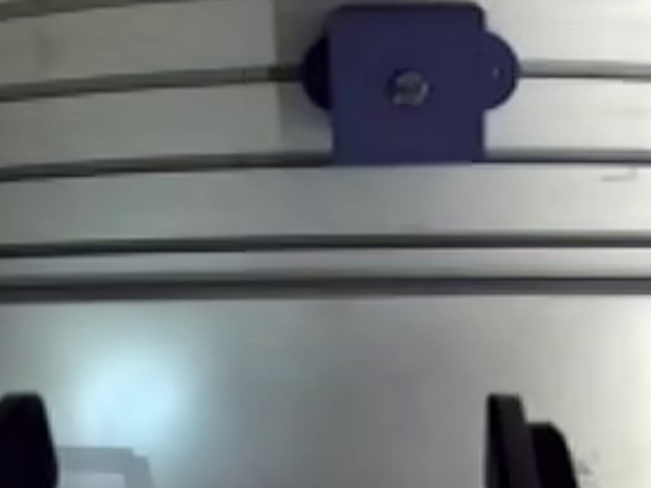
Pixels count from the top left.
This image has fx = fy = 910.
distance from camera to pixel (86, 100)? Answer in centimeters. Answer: 51.7 cm, roughly.
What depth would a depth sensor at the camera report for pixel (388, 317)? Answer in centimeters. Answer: 53.2 cm or so.
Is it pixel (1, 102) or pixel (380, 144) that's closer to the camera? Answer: Closer: pixel (380, 144)
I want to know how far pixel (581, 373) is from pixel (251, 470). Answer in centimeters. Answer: The distance is about 21.9 cm.
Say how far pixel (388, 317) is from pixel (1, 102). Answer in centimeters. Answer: Roughly 27.0 cm in a straight line.
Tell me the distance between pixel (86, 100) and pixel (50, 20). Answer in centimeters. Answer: Looks like 5.3 cm.
